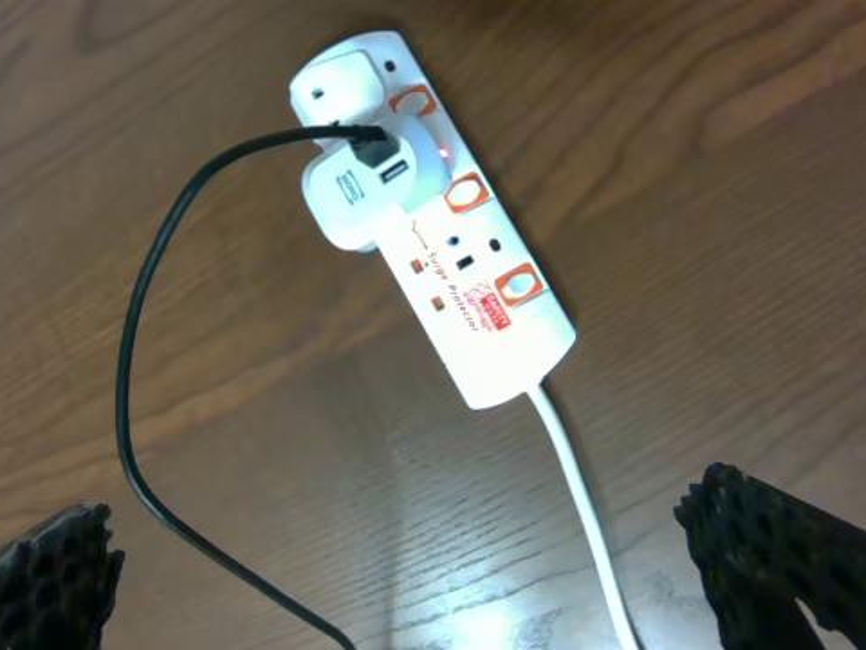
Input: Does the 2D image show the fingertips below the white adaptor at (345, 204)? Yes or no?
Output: Yes.
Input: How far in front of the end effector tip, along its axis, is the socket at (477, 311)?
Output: 7.9 inches.
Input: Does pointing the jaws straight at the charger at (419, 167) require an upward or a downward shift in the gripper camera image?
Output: Up.
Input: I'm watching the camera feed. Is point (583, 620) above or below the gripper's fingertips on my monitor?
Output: Below.
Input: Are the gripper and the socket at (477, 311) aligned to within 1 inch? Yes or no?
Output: No.
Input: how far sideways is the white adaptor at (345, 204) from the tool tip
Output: Left by 0.6 inches.
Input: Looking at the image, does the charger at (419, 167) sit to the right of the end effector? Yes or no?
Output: Yes.
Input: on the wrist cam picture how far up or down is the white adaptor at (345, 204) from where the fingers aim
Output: Up by 0.3 inches.
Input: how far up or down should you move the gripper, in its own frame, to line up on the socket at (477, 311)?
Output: Down by 1.9 inches.
